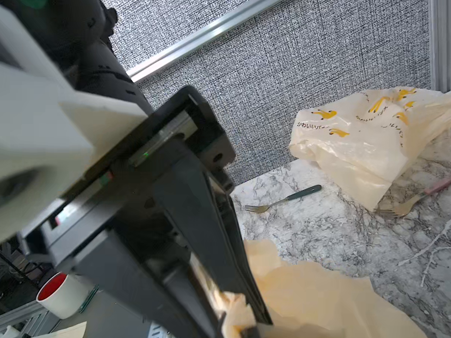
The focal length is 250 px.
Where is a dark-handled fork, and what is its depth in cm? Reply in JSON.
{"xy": [258, 209], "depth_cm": 65.3}
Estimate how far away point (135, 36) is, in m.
0.64
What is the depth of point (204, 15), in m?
0.63
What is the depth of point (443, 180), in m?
0.47
